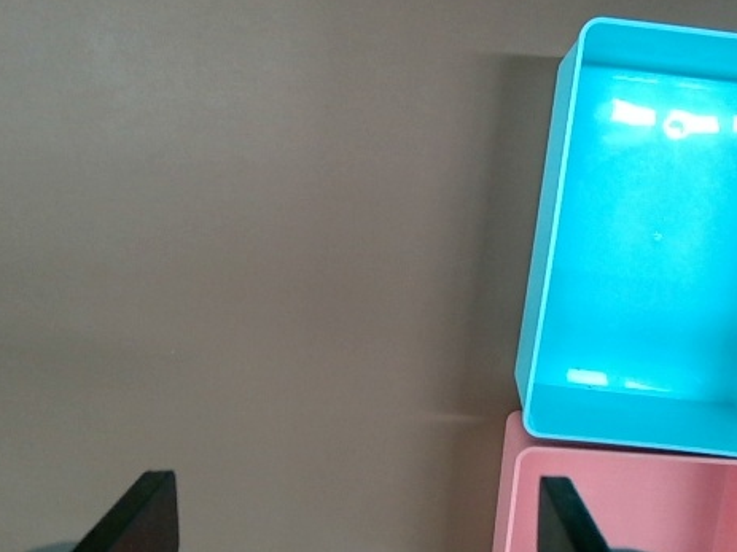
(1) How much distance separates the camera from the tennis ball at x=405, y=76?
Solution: Not in frame
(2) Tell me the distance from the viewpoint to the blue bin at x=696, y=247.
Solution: Approximately 0.55 m
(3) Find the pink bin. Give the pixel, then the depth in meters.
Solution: x=686, y=551, 0.60 m
